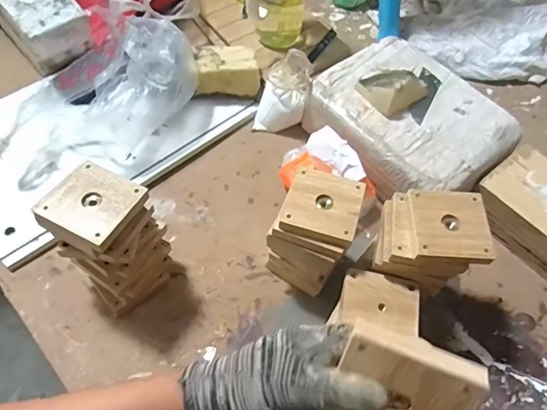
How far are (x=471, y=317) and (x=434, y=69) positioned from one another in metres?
0.375

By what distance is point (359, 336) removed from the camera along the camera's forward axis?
0.914 feet

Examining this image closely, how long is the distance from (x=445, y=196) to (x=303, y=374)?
305mm

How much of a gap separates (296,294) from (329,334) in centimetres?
30.1

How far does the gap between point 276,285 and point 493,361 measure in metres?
0.295

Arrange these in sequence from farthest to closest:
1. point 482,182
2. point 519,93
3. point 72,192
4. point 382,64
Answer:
point 519,93 > point 382,64 > point 482,182 > point 72,192

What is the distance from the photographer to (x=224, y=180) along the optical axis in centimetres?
70.5

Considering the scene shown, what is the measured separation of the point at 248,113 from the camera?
77.3cm

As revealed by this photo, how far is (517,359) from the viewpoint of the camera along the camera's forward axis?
58.0 centimetres

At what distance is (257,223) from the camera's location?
672mm

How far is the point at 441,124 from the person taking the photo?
65.2 cm

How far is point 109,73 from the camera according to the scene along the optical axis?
696 millimetres

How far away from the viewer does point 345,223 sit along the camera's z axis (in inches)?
19.56

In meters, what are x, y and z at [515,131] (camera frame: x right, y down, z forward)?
(0.343, -0.103, 0.657)

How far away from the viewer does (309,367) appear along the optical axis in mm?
291

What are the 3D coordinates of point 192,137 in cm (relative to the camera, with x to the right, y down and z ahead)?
(-13.0, -10.8, 73.5)

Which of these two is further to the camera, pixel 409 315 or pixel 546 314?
pixel 546 314

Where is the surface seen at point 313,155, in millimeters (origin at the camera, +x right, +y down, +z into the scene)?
(58, -72, 673)

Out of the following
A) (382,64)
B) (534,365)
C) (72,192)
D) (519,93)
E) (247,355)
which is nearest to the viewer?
(247,355)

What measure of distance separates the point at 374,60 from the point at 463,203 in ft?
1.018

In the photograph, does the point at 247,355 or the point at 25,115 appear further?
the point at 25,115

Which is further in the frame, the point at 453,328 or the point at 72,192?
the point at 453,328

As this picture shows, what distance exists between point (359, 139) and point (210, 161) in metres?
0.235
